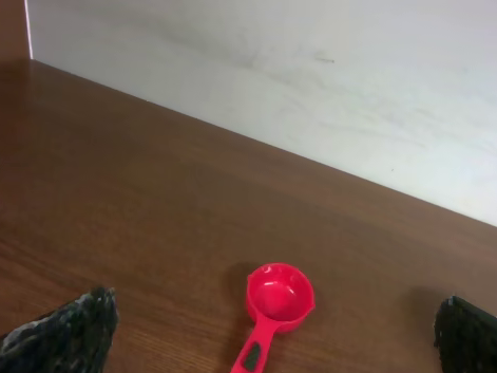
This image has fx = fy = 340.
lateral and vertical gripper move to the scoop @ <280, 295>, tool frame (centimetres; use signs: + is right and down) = [-0.2, 15.0]
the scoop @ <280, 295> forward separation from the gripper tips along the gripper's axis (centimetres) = 16.7
